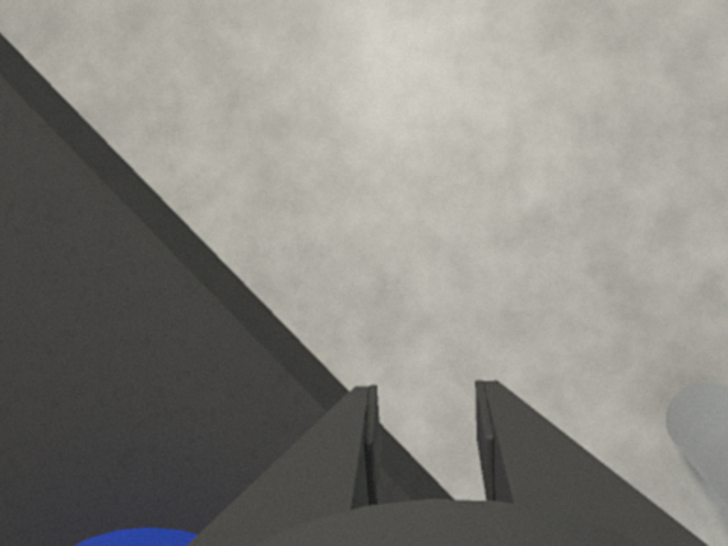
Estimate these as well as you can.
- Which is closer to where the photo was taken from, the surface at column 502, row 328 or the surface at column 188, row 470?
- Between the surface at column 502, row 328 and the surface at column 188, row 470, the one closer to the camera is the surface at column 188, row 470.
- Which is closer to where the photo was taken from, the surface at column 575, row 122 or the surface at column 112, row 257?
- Between the surface at column 575, row 122 and the surface at column 112, row 257, the one closer to the camera is the surface at column 112, row 257.
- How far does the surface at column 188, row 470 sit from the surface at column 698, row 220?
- The direct distance between the surface at column 698, row 220 and the surface at column 188, row 470 works out to 30.5 in.
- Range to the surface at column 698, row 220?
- The surface at column 698, row 220 lies at roughly 32.5 in from the camera.
